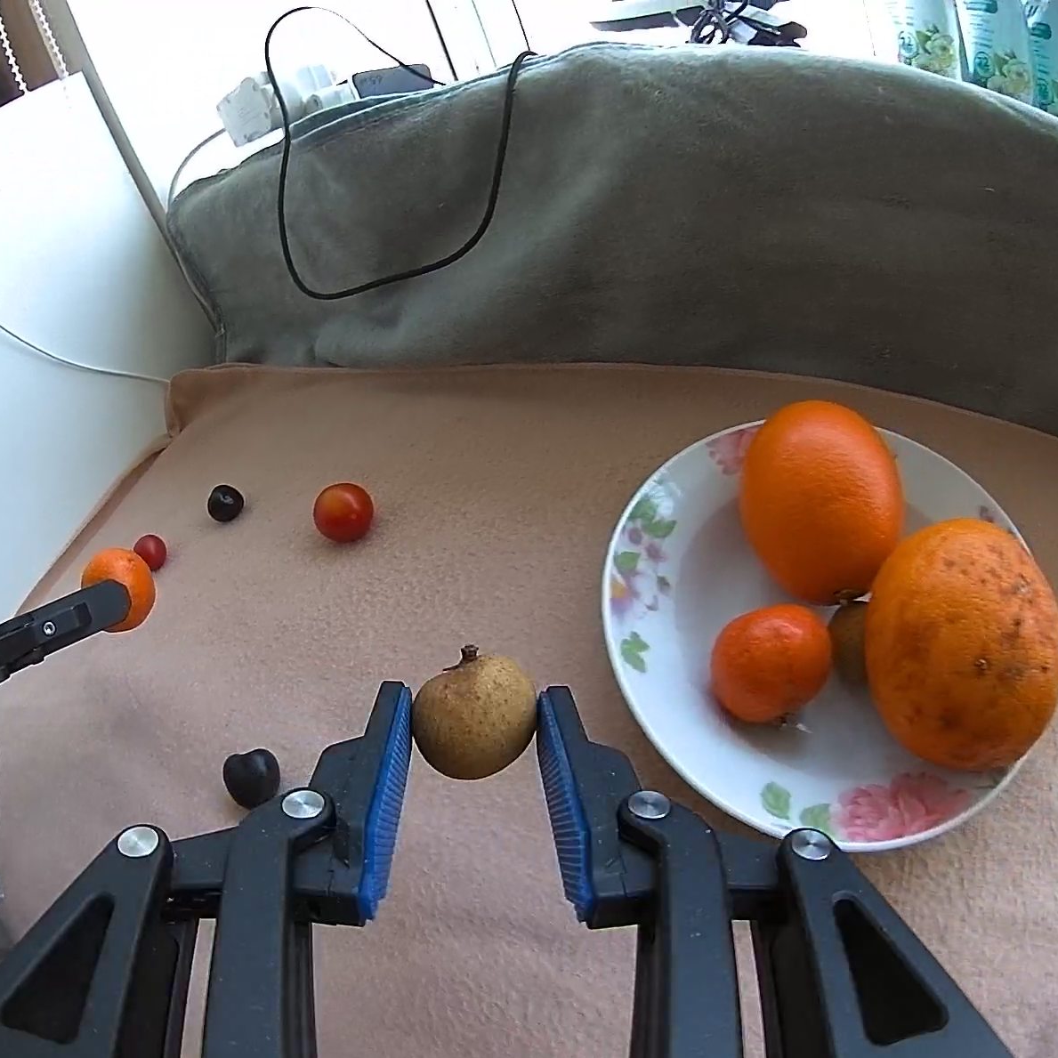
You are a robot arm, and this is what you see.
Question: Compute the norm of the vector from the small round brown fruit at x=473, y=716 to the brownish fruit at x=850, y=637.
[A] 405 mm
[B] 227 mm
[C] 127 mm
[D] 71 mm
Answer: C

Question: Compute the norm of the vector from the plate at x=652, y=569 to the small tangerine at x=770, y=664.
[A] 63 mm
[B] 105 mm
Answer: A

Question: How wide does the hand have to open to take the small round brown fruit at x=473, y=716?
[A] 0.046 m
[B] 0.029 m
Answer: B

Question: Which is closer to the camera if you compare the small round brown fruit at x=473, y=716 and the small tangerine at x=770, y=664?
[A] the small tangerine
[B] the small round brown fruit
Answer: B

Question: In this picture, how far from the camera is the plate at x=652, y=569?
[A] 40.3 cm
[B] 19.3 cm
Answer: B

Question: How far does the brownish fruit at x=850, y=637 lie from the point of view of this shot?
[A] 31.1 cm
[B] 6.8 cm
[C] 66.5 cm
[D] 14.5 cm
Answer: D

